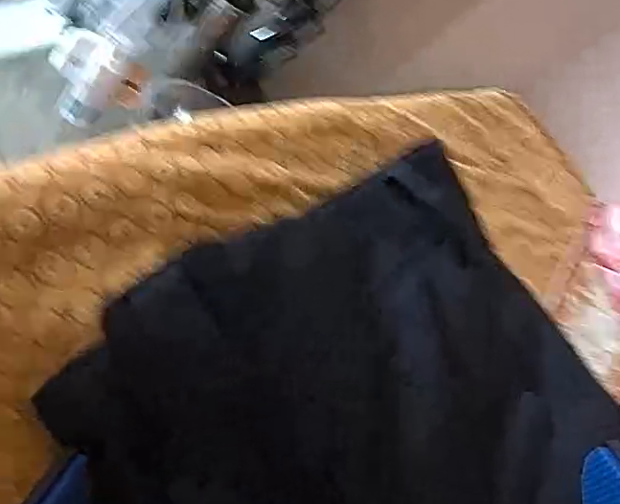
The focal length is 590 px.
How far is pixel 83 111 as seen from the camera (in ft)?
1.608

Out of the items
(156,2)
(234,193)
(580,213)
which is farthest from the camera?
(156,2)

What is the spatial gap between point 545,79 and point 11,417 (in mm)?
583

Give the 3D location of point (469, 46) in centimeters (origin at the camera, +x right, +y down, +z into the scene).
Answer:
(16.6, -22.1, 59.0)

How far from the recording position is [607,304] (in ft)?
1.316

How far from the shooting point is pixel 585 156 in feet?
1.821

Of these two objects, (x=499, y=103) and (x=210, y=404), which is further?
(x=499, y=103)

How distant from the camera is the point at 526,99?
0.575m

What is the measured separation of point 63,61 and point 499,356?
1.560ft

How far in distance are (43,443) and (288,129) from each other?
0.153 meters

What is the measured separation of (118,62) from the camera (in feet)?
1.633

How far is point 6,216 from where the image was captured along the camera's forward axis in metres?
0.130

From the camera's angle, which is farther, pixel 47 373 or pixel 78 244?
pixel 78 244

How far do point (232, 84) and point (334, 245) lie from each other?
0.503 metres

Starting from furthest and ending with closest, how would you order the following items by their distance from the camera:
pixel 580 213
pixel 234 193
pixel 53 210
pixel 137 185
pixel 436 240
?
pixel 580 213
pixel 436 240
pixel 234 193
pixel 137 185
pixel 53 210

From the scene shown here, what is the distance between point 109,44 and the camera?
48.5cm

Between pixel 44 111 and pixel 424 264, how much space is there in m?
0.420

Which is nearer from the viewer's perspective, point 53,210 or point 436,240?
point 53,210

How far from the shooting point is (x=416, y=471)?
15.0 centimetres

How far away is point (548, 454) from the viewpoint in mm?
186

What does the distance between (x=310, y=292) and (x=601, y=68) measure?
1.645 feet

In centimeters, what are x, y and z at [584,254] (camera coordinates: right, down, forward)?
(20.8, 0.0, 41.7)

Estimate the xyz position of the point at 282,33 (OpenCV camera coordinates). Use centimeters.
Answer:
(-3.2, -23.9, 61.6)
